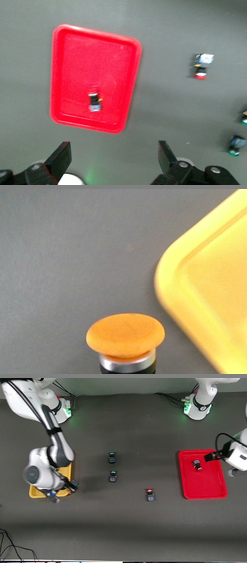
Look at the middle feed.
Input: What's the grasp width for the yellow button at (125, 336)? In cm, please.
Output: 3.8
